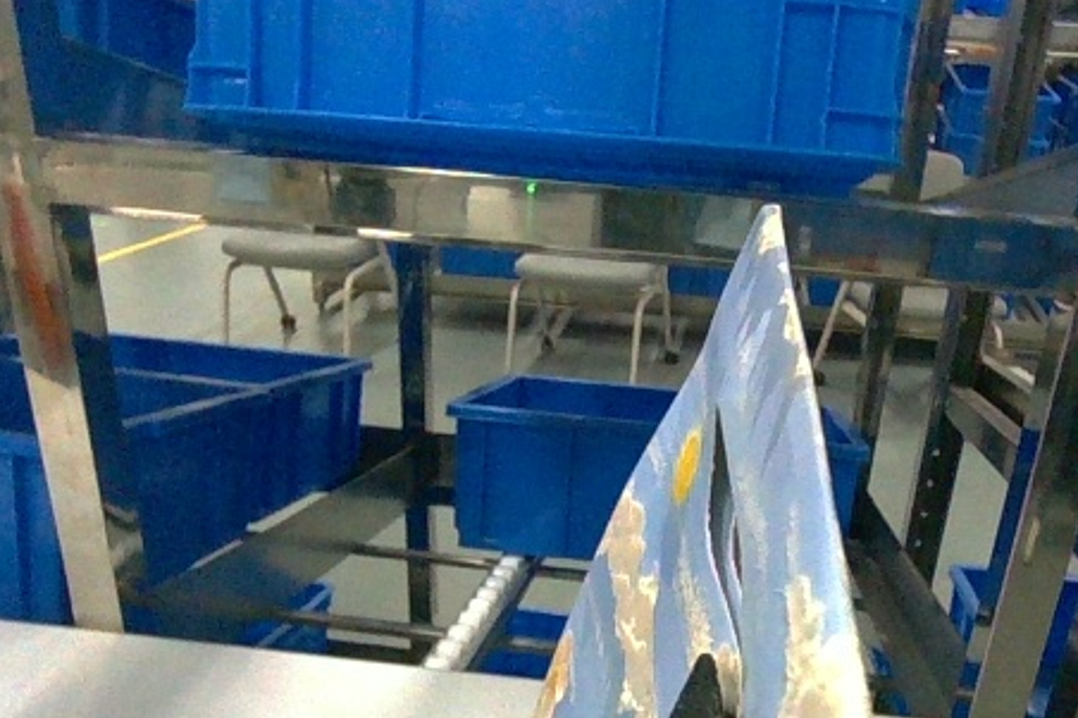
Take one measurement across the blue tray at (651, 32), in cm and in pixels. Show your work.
Real size ~ 39.7 cm
Edges: (199, 32), (914, 32)
Size in pixels = 914 - 199 = 715 px
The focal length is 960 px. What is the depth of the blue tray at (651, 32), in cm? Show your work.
Depth = focal length * real size / size in pixels = 960 * 39.7 / 715 = 53.3 cm
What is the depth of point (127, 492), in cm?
68.0
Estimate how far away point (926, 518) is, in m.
1.303
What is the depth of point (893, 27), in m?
0.510
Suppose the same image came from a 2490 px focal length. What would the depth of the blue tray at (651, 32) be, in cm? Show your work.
Depth = focal length * real size / size in pixels = 2490 * 39.7 / 715 = 138.3 cm
